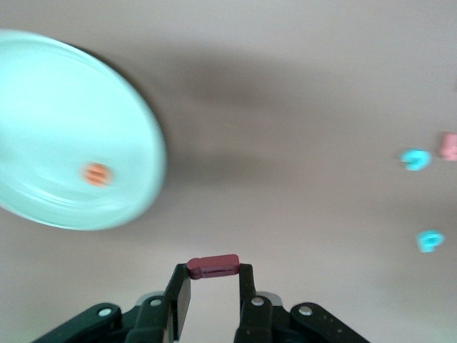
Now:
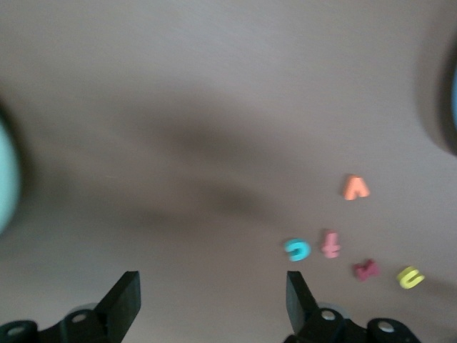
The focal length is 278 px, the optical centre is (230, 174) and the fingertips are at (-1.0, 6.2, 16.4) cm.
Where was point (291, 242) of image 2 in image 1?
[407, 152]
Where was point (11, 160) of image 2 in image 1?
[152, 125]
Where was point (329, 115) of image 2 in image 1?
out of view
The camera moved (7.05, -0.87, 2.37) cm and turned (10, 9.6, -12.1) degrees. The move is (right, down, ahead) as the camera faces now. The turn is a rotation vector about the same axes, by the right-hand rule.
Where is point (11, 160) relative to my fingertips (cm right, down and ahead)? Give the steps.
In image 1: (152, 125)
Lens distortion: small
Without the rotation = (152, 125) rotated by (-10, -9.6, 12.1) degrees = (109, 151)
Parallax in x = 109 - 11 = 98 px
Pixels from centre = 109 - 230 = -121 px
Depth = (focal length * move right - pixels from centre * move ahead) / parallax = (278 * 7.05 - (-121) * 2.37) / 98 = (1959.9 - (-286.77)) / 98 = 2246.67 / 98 = 22.9 cm
Right of the camera: about -18.3 cm
Down from the camera: about -1.2 cm
From the fingertips = (right, down, depth) - fingertips = (-18.3, -1.2, 22.9) - (-1.0, 6.2, 16.4) = (-17.3, -7.4, 6.5) cm
Between the fingers? no
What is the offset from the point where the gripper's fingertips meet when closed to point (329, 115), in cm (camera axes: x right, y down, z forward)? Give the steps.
In image 1: out of view, so can't triangulate
Depth by eye: about 25.8 cm
Right of the camera = (x - centre x) * depth / focal length = (329 - 230) * 25.8 / 278 = 9.2 cm
Down from the camera = (y - centre y) * depth / focal length = (115 - 174) * 25.8 / 278 = -5.5 cm
From the fingertips = (right, down, depth) - fingertips = (9.2, -5.5, 25.8) - (-1.0, 6.2, 16.4) = (10.2, -11.7, 9.4) cm
Between the fingers? no
